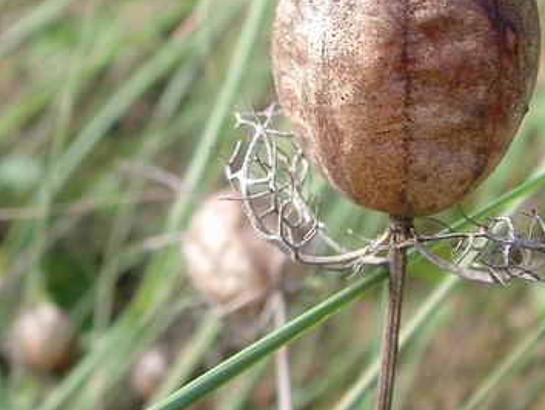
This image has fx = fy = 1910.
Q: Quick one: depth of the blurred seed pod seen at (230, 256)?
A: approx. 35.2 cm
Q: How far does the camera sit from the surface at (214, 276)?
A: approx. 35.3 cm
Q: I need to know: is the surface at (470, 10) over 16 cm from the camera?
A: yes
